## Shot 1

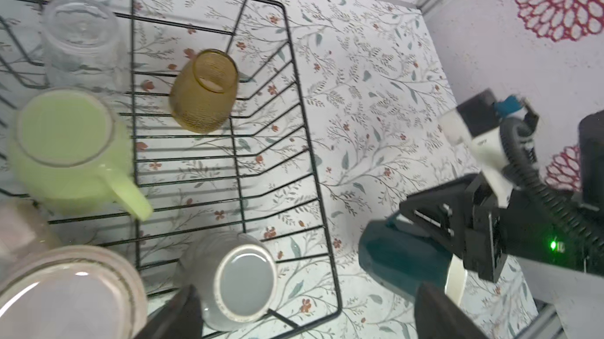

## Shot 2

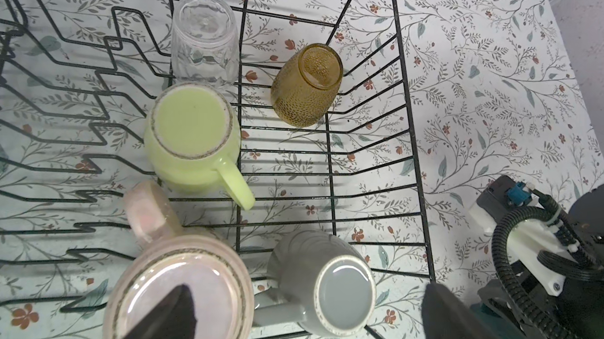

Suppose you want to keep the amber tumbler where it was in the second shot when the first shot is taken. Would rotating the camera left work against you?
no

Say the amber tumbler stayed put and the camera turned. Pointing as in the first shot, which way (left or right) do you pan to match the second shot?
left

